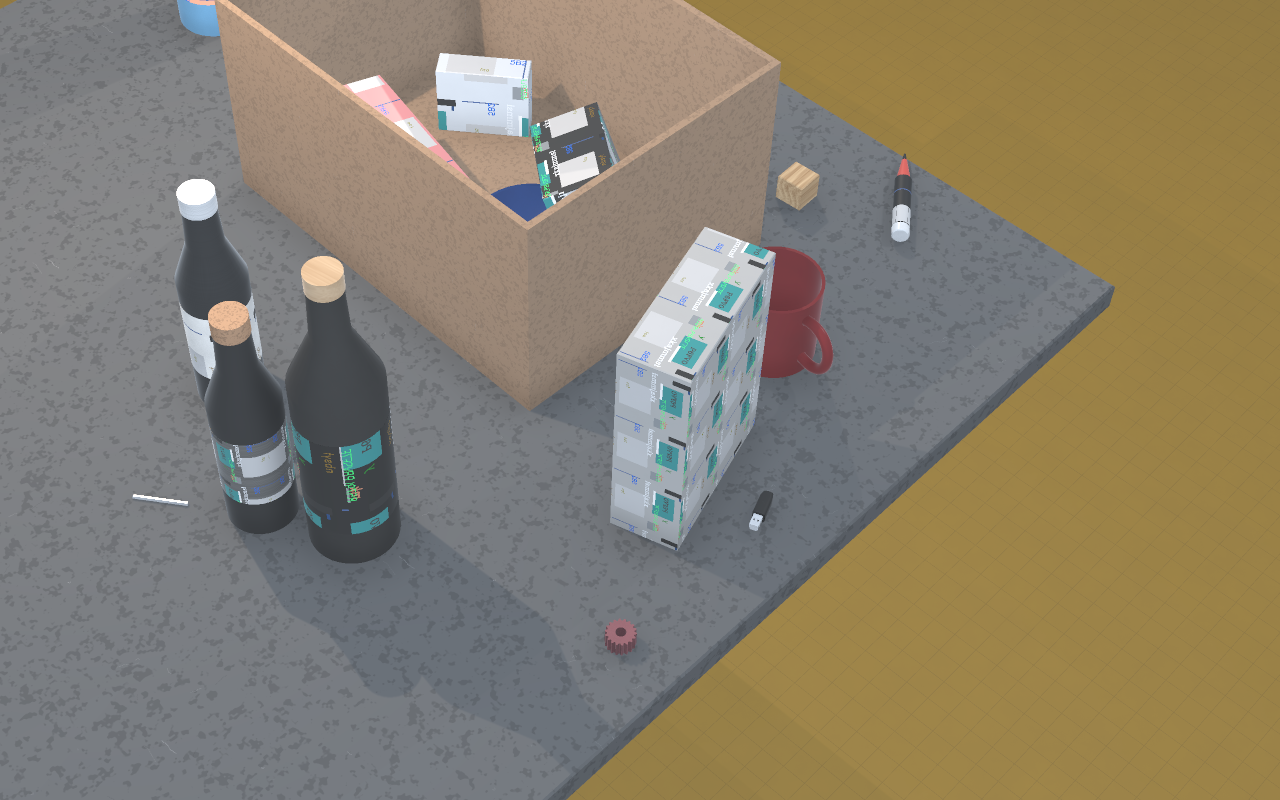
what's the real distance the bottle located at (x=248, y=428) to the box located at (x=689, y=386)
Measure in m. The distance is about 0.34 m.
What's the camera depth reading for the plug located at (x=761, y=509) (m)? Approximately 1.61 m.
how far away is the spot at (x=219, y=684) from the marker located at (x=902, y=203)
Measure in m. They're about 0.79 m apart.
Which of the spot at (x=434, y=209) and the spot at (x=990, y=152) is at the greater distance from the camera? It's the spot at (x=990, y=152).
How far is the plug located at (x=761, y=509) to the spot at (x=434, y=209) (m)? That's roughly 0.37 m.
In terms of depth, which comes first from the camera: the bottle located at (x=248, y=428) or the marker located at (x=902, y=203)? That's the bottle.
